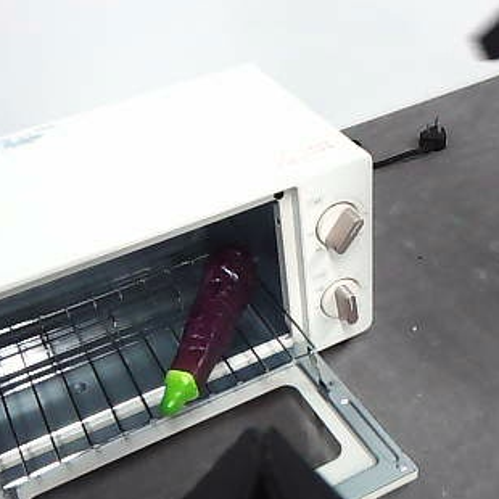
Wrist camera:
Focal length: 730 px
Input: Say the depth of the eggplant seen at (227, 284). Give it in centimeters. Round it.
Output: Close to 57 centimeters.
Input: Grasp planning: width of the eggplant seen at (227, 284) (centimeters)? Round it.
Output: Something like 4 centimeters.
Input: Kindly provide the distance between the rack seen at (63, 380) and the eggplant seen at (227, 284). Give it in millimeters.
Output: About 179 millimeters.
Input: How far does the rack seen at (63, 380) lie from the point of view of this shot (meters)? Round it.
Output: 0.64 meters, roughly.
